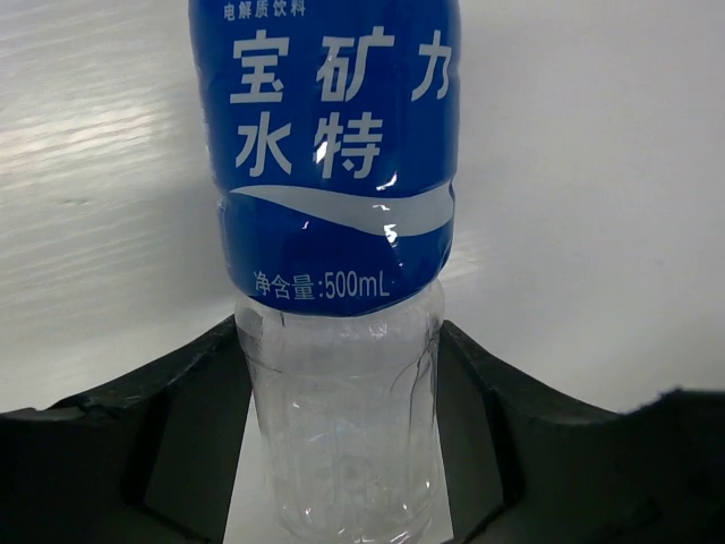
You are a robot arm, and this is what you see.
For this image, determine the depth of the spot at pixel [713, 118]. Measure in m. I'd say 0.233 m.
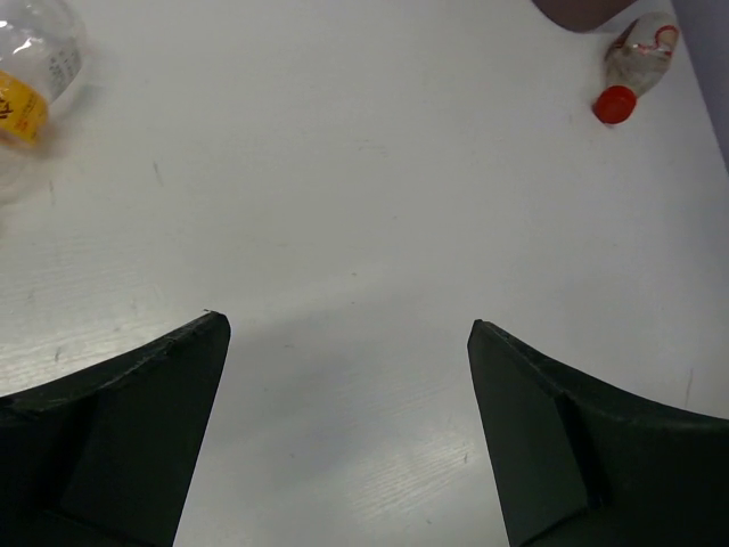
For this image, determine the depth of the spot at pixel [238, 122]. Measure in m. I'd say 0.340 m.
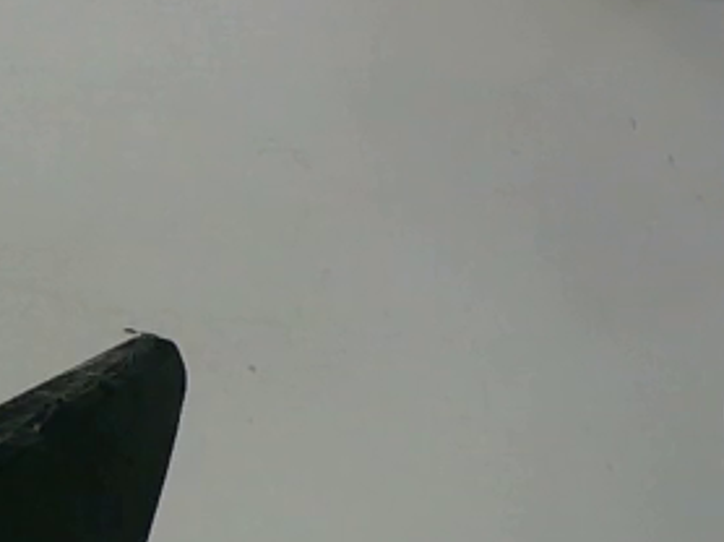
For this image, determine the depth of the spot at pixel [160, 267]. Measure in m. I'd say 0.443 m.
